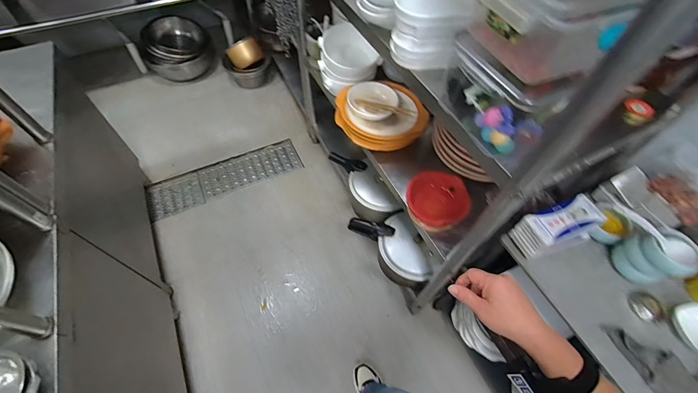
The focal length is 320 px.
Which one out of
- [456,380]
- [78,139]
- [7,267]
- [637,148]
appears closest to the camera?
[7,267]

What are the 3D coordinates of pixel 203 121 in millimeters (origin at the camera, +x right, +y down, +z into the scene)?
(-1061, -548, 2339)

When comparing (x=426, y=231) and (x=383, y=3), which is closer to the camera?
(x=383, y=3)

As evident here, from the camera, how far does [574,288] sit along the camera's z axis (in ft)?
2.533

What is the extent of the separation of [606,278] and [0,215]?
4.742 feet

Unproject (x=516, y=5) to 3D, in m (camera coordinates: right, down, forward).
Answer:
(0.236, -0.269, 0.453)

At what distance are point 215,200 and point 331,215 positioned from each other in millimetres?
667

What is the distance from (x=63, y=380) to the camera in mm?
635

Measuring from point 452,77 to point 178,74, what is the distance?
7.909 ft

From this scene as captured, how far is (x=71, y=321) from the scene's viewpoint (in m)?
0.721

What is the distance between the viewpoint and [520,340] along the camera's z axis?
1.360ft

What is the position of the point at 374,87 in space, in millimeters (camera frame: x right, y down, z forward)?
(96, -404, 1198)

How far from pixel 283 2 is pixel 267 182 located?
94.7cm

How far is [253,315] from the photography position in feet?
4.789

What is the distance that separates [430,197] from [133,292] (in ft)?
3.360

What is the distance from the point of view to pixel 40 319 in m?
0.649

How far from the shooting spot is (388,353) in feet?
4.606

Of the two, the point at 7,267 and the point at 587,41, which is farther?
the point at 7,267

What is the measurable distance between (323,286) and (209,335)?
1.776ft

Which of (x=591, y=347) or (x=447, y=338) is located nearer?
(x=591, y=347)

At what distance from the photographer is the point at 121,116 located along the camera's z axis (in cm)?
222.8

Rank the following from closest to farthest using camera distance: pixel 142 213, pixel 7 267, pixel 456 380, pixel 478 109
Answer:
pixel 478 109, pixel 7 267, pixel 456 380, pixel 142 213

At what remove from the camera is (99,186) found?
1.226m
